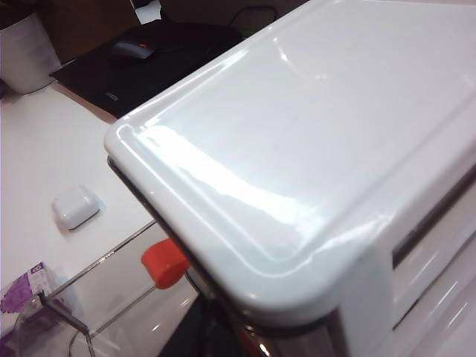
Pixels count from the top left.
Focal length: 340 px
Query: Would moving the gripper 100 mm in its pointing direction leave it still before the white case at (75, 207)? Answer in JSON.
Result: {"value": true}
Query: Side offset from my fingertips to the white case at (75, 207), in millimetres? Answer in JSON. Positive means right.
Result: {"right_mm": -177}
